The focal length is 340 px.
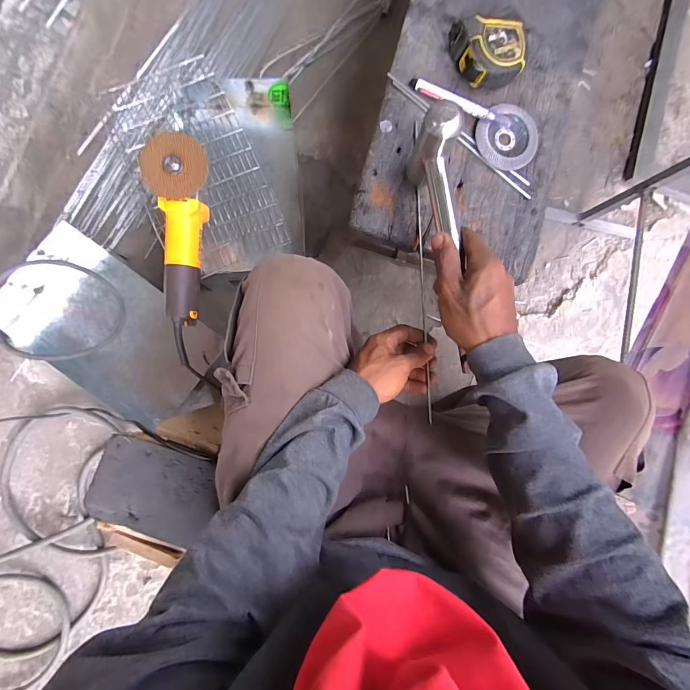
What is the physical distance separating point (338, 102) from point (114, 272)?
0.633m

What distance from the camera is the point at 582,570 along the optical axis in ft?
0.835

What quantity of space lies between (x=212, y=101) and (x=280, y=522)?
2.394ft

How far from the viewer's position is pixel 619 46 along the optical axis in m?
0.903

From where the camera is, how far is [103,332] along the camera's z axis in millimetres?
673

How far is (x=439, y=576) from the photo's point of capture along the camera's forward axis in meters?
0.343

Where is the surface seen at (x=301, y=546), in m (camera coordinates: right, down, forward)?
(-0.038, 0.175, 0.300)

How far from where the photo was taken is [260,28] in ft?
2.635

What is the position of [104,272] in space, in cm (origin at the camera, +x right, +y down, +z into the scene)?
(-47.0, -14.1, 67.3)

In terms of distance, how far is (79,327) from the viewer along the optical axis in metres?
0.673

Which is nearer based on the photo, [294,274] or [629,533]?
[629,533]

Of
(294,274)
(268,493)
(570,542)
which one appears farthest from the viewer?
(294,274)

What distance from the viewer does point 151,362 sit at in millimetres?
682

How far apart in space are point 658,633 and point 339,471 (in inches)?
9.63

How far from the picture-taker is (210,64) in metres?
0.800

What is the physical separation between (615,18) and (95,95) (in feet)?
4.238

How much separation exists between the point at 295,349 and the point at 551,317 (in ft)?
2.593

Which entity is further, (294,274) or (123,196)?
(123,196)

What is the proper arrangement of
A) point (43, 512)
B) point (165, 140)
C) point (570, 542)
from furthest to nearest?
point (43, 512)
point (165, 140)
point (570, 542)

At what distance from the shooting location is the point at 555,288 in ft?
2.912

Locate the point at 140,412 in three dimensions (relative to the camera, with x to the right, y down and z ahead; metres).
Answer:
(-0.381, 0.126, 0.641)

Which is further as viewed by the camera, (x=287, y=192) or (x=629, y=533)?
(x=287, y=192)

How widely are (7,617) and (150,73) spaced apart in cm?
124.5
